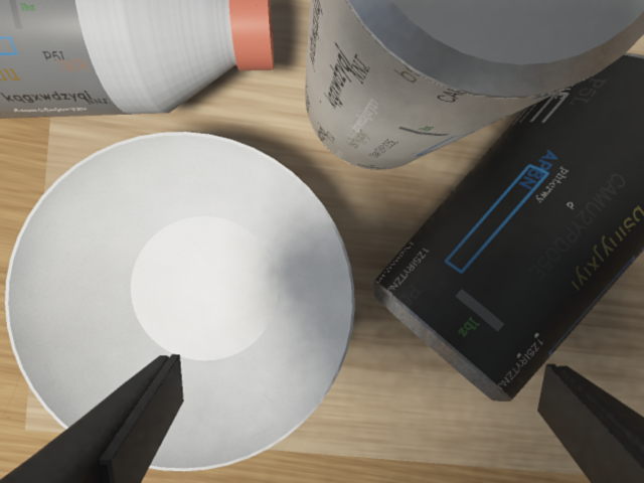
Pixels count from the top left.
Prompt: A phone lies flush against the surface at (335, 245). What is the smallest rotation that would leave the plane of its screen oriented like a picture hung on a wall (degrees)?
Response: Around 26°.

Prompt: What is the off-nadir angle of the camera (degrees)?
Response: Around 5°.

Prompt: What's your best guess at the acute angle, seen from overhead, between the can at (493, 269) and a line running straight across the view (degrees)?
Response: Around 49°.

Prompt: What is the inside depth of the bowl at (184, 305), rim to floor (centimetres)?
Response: Around 3 centimeters.

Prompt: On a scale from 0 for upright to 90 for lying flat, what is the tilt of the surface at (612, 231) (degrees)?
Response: Around 80°.

